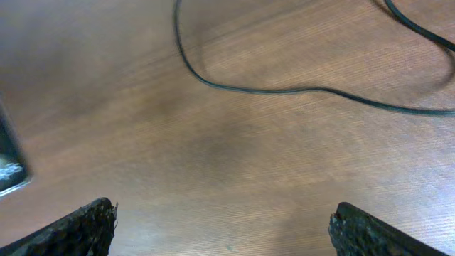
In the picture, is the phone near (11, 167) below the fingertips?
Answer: No.
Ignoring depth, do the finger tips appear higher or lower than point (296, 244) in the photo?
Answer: Higher.
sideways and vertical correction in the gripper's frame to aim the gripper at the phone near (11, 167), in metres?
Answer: Left 0.160 metres, then down 0.027 metres.
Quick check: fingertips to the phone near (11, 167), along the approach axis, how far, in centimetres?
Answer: Approximately 7.0 centimetres.
